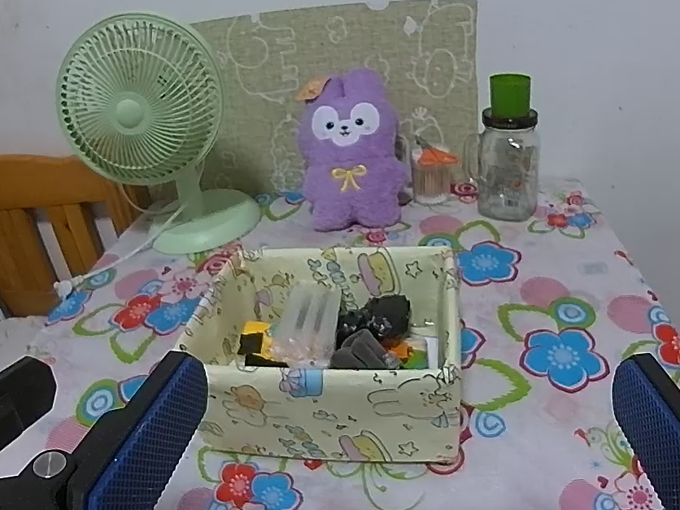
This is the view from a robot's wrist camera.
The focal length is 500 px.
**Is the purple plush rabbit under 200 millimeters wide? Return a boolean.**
True

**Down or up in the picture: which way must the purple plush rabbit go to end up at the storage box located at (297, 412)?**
Down

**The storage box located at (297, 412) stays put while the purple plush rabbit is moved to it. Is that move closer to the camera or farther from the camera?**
Closer

